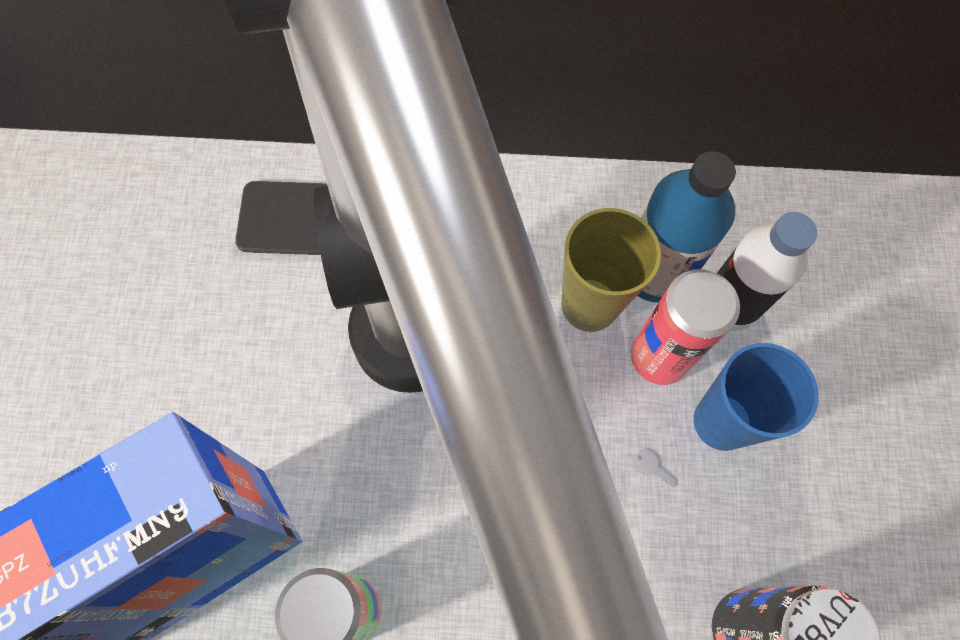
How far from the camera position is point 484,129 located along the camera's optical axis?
0.288 meters

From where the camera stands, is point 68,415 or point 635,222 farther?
point 68,415

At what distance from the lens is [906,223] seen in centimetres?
72.5

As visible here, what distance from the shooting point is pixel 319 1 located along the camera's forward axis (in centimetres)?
27.0

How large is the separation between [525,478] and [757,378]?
38.8cm

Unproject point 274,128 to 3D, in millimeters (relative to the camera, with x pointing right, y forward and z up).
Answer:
(-420, 1568, 391)

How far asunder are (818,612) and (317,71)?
416 mm

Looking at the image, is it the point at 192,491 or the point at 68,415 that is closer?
the point at 192,491

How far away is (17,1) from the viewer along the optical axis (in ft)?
5.462

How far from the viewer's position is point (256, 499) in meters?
0.524

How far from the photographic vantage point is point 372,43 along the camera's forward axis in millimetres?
268

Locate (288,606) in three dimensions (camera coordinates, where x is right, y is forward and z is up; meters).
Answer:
(-0.118, 0.472, -0.176)

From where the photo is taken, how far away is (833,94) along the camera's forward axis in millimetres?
1625

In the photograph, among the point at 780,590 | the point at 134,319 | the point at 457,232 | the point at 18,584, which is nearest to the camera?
the point at 457,232

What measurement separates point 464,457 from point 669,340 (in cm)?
31.9

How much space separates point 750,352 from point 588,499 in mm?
328

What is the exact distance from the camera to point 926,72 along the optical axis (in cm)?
165.0
